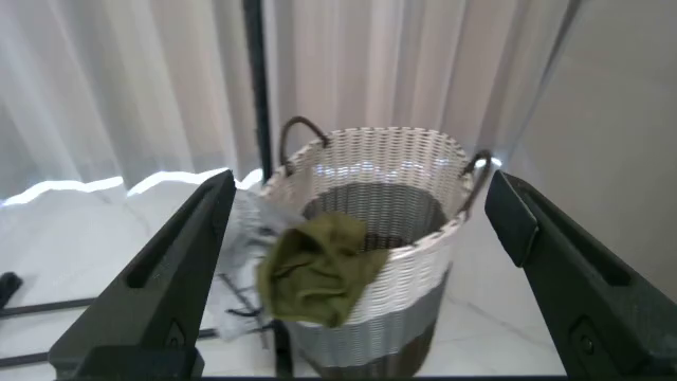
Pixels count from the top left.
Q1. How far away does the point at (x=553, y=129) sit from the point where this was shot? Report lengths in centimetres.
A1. 112.2 cm or so.

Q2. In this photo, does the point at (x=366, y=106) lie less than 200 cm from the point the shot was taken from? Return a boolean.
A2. True

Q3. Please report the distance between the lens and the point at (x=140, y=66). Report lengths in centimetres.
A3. Estimated at 112.4 cm.

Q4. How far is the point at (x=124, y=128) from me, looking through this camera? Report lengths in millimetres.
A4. Its depth is about 1210 mm.

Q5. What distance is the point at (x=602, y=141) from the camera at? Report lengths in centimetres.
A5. 96.1 cm.

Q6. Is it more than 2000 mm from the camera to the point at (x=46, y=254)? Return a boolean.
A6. False

